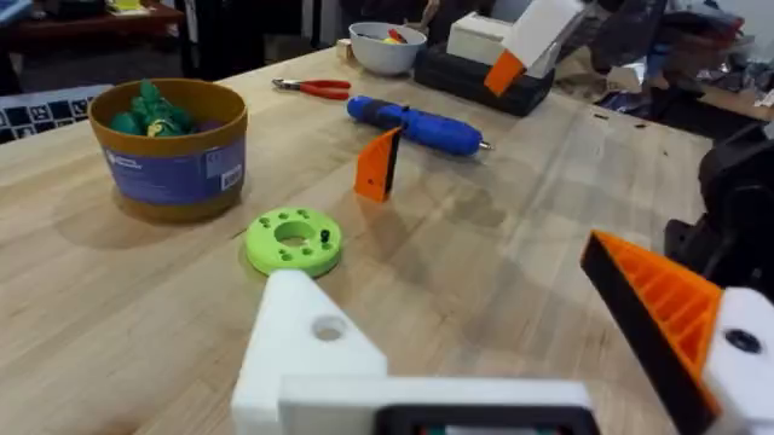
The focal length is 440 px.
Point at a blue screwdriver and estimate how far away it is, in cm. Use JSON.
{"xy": [442, 133], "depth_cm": 60.3}
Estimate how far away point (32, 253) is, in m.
0.377
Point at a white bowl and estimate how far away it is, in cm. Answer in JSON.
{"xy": [385, 58], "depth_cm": 82.1}
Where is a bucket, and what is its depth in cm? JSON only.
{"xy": [178, 173], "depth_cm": 39.0}
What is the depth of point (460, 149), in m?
0.604
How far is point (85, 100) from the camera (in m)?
1.338
